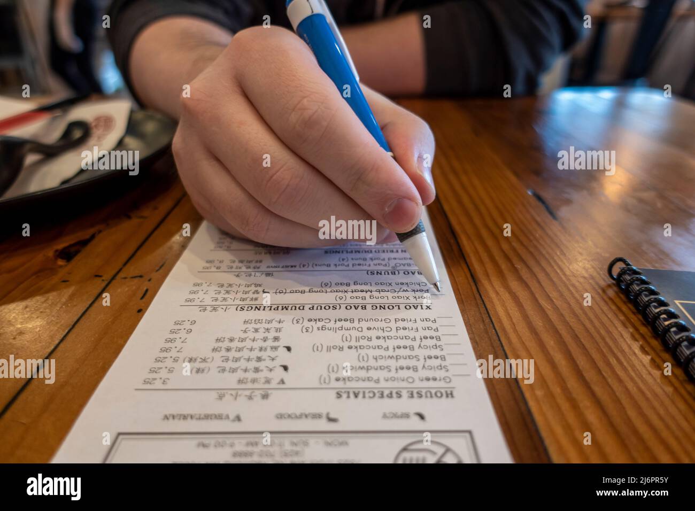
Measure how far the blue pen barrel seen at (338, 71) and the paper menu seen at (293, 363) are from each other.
I get 10.3 centimetres.
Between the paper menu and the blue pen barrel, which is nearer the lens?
It's the paper menu.
